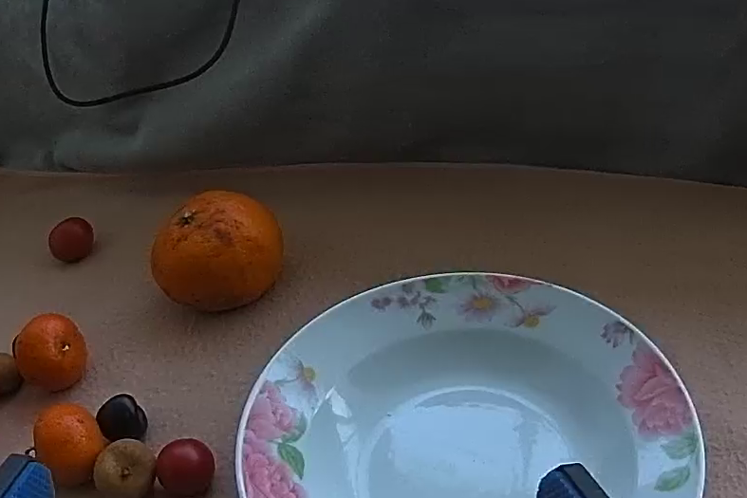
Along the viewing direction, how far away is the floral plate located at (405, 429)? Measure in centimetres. approx. 24.2 centimetres
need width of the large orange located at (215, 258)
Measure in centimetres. approx. 7.0 centimetres
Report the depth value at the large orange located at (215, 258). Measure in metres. approx. 0.296 metres
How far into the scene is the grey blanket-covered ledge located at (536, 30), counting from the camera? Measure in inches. approx. 11.6 inches
